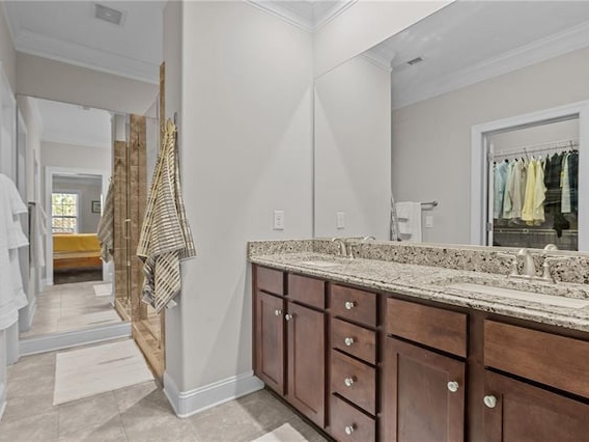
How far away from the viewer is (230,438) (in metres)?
1.76

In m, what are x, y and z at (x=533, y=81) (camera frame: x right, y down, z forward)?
(1.03, -0.60, 1.47)

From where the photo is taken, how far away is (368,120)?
7.44ft

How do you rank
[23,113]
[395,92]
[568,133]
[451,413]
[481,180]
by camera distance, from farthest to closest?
[23,113], [395,92], [481,180], [568,133], [451,413]

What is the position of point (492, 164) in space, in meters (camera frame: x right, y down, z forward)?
(0.95, -0.27, 1.63)

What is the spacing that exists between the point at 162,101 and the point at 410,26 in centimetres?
164

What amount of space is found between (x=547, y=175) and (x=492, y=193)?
9.6 inches

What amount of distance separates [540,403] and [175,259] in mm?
1688

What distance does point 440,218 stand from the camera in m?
1.85

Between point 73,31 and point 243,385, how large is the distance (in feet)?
10.0

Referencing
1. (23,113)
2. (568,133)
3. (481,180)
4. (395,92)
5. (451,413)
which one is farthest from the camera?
(23,113)

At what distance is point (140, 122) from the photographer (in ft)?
10.5

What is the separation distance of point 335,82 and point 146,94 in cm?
199

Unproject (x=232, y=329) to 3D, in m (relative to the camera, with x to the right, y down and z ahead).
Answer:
(-0.41, 0.71, 2.18)

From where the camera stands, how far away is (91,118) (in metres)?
3.21

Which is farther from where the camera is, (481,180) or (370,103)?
(370,103)

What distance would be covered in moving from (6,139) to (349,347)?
290 centimetres

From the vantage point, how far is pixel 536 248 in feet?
4.81

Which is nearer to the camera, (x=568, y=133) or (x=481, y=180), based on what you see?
(x=568, y=133)

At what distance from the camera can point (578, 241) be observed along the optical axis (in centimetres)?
136

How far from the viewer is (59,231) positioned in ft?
10.5

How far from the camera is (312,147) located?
2551 millimetres

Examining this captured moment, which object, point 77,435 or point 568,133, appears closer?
point 568,133
